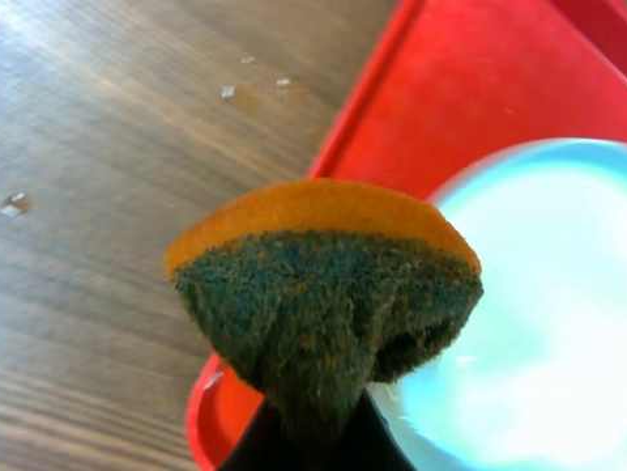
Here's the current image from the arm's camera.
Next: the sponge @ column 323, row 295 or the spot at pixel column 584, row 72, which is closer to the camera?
the sponge @ column 323, row 295

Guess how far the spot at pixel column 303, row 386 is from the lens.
6.8 centimetres

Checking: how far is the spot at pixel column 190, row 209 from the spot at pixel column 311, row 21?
9.7 centimetres

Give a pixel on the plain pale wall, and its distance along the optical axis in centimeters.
I don't see the plain pale wall anywhere in the frame.

